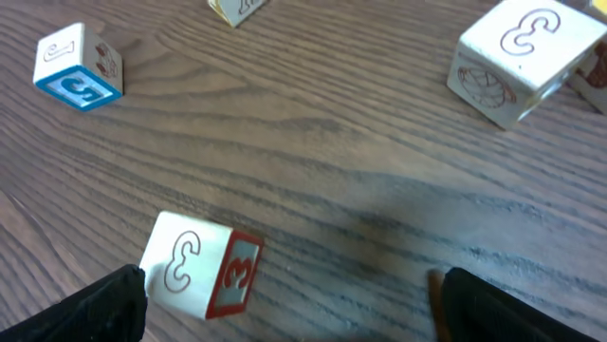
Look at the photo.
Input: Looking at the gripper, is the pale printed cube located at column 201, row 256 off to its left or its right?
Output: Left!
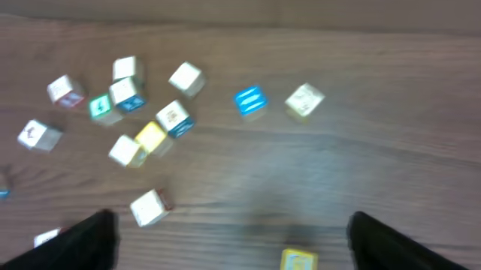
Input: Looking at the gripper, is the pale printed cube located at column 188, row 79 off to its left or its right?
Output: Left!
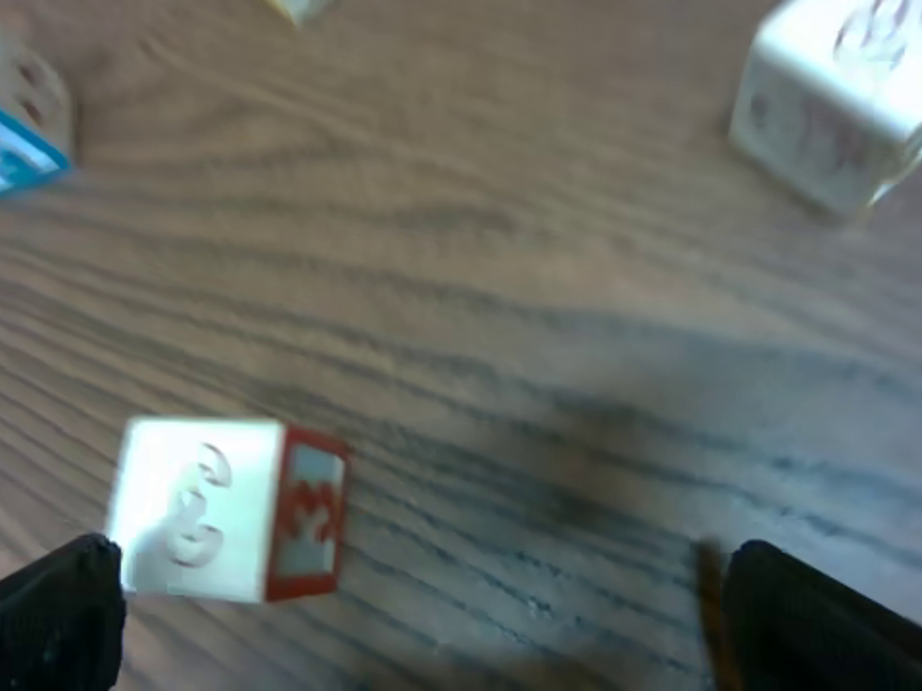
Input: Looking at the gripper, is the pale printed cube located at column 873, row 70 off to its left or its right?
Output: Right!
